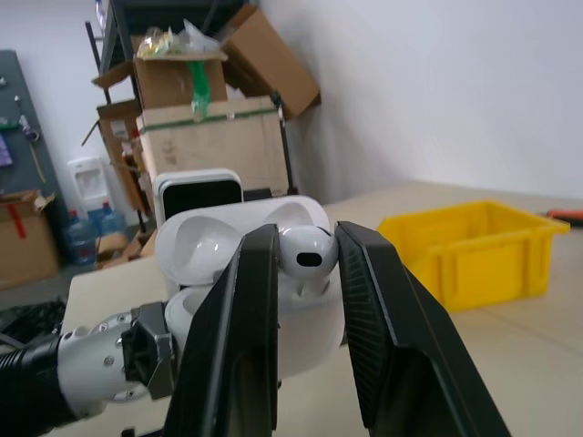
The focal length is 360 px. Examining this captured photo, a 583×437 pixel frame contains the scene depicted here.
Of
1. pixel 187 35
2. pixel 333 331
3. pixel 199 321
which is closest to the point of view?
pixel 199 321

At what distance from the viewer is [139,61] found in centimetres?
99.5

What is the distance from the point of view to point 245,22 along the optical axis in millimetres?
1097

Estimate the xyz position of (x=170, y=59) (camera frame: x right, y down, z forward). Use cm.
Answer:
(-31.8, -42.9, 97.7)

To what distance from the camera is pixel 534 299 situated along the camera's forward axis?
1.228ft

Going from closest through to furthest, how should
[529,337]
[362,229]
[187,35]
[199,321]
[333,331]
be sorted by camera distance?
[199,321]
[362,229]
[333,331]
[529,337]
[187,35]

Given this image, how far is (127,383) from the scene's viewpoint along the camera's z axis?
0.725 ft

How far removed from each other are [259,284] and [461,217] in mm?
463

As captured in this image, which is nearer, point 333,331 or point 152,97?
point 333,331

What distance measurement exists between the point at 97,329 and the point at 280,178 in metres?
1.011

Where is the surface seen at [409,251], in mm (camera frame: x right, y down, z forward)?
(158, 46, 466)

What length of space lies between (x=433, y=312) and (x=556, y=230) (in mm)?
380

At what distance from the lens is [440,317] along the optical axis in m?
0.063

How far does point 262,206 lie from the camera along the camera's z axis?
5.43 inches

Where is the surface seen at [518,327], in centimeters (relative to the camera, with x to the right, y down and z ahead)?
(21.8, 10.5, 33.5)

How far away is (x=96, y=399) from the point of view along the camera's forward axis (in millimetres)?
221

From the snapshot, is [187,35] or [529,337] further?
[187,35]

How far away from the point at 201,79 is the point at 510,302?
38.22 inches

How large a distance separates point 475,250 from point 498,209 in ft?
0.432

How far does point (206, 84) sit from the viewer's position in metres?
1.067

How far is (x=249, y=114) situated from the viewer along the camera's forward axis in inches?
44.73

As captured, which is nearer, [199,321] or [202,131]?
[199,321]

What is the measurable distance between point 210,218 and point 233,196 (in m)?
0.070
